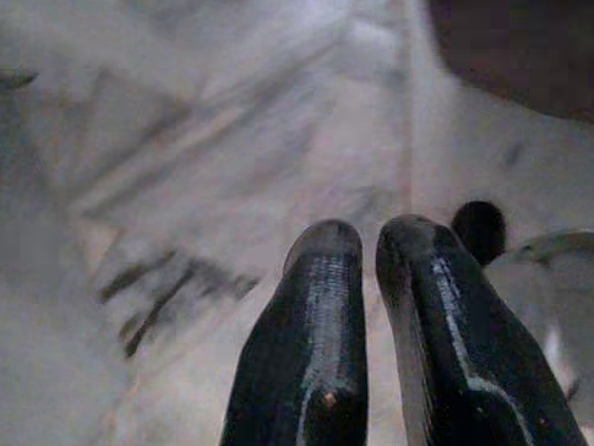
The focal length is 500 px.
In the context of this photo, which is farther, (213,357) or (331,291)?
(213,357)

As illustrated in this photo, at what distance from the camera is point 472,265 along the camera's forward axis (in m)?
0.075

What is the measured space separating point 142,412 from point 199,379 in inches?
3.95

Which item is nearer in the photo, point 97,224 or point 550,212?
point 550,212

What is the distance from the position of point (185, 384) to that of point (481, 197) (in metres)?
0.474

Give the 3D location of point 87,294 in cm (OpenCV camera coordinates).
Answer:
(-30.1, 10.3, 74.4)

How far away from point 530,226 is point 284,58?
38.6cm

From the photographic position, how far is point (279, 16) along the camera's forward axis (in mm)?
651

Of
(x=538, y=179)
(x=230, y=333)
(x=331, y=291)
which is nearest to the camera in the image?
(x=331, y=291)

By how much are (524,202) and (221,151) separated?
402 millimetres

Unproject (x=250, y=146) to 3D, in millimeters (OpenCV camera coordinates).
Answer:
(-61, -103, 667)

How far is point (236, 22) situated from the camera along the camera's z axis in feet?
2.172

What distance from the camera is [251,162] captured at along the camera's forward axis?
66.8 cm

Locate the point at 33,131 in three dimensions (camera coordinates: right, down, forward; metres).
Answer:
(-0.417, -0.146, 0.815)

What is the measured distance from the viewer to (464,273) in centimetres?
7.1

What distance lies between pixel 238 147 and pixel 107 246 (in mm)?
241

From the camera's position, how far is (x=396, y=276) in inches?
3.31

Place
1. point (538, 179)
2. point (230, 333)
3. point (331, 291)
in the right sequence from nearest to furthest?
point (331, 291) → point (538, 179) → point (230, 333)

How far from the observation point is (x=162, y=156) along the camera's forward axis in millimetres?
698

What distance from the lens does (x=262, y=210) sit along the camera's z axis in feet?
2.195

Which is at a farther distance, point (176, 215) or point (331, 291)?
point (176, 215)

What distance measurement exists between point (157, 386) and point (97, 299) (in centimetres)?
15.1

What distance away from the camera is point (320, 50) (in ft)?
2.109
